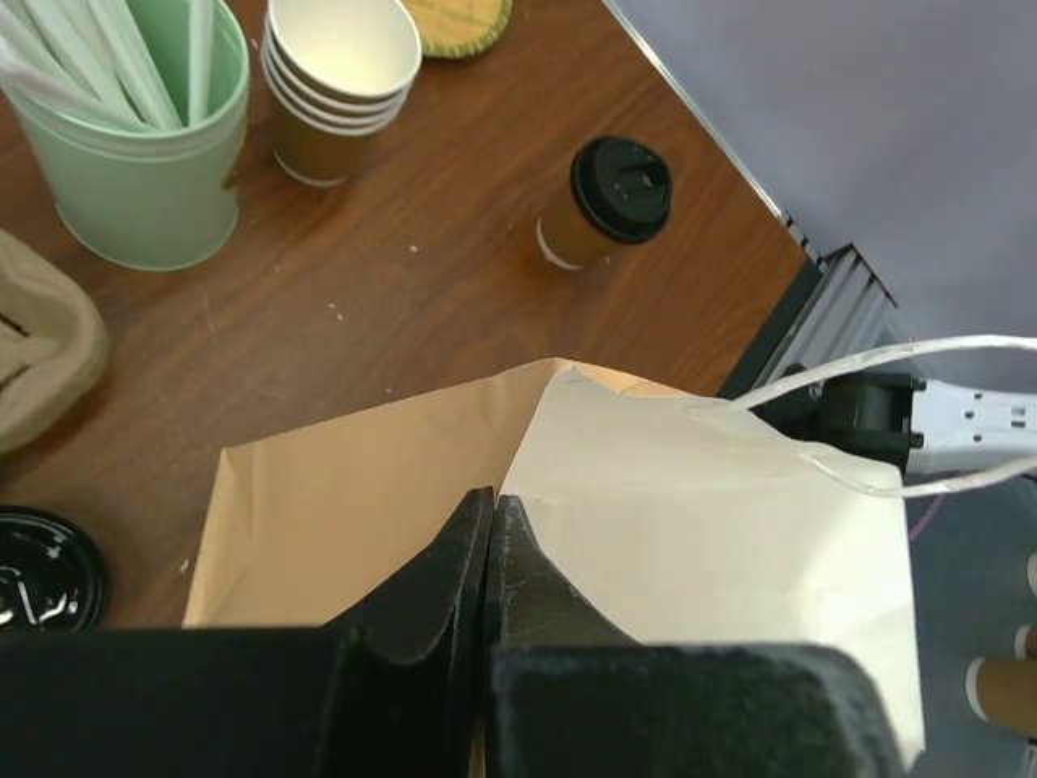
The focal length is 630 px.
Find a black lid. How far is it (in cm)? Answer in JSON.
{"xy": [621, 182], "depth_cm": 47.6}
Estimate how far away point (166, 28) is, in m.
0.326
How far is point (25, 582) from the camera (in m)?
0.314
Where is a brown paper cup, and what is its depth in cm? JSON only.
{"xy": [998, 684], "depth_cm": 66.9}
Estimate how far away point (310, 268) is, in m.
0.461
